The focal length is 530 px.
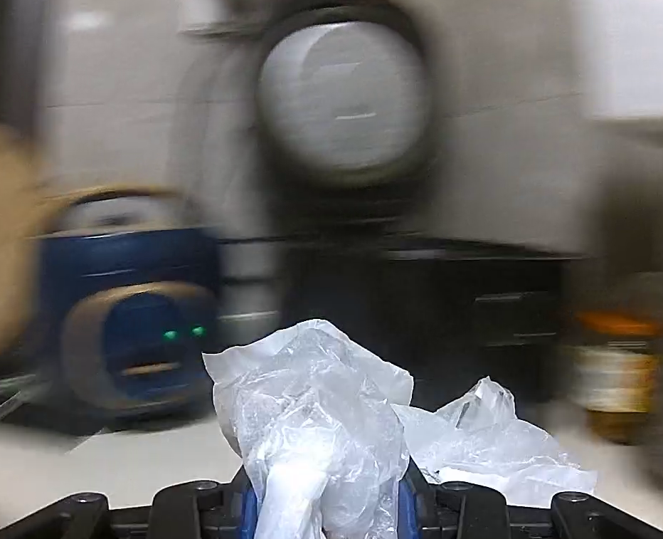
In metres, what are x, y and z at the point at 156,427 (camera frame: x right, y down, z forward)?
(-0.163, 0.143, 0.458)

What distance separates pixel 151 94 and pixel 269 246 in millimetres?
257

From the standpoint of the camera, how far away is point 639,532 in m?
0.07

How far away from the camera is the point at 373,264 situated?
38.7 centimetres

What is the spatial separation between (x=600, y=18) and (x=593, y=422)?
34.9cm

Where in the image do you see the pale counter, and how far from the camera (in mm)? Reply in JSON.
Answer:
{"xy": [36, 467], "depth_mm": 361}

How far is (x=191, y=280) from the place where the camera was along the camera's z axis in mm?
447

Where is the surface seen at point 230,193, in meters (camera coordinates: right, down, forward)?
(-0.130, -0.100, 0.679)

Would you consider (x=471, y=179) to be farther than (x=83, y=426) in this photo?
Yes

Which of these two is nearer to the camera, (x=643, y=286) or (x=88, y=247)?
(x=88, y=247)

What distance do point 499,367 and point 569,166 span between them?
309 millimetres

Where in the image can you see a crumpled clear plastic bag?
(321, 410)

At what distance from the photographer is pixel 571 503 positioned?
8.2 cm

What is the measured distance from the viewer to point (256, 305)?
70.0 centimetres

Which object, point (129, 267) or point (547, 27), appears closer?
point (129, 267)

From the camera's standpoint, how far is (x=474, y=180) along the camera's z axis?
0.72 metres

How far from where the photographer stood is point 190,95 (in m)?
0.65

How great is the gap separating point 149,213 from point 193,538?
0.47m

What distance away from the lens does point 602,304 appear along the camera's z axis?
0.54 meters
